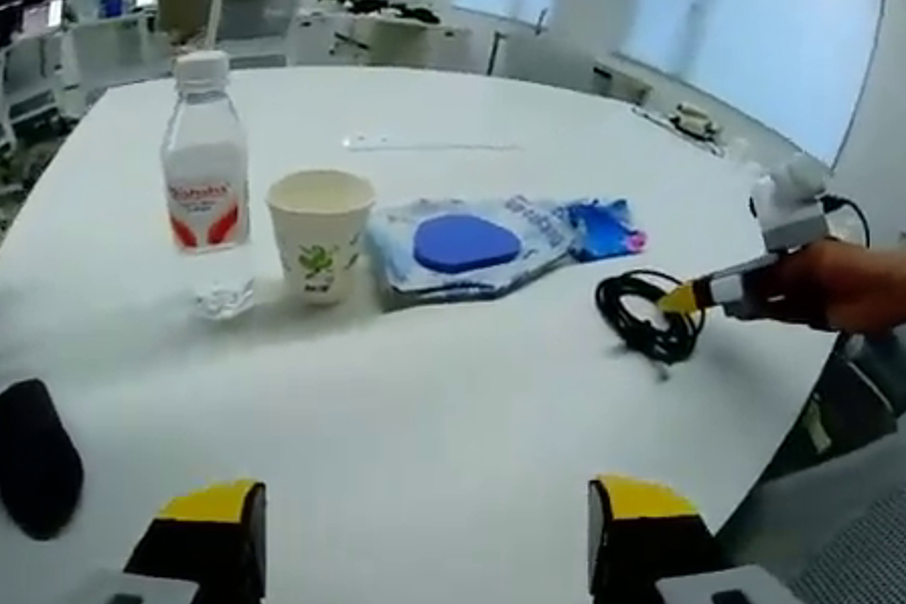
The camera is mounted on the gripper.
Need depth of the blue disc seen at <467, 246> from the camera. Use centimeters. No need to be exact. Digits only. 38
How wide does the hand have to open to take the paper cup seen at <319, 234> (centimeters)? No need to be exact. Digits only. 6
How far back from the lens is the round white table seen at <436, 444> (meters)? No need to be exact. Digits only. 0.24
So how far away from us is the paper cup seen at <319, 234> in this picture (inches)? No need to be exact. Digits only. 10
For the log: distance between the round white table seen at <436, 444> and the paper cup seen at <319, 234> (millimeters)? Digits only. 147
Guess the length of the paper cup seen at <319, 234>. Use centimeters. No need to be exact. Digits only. 10
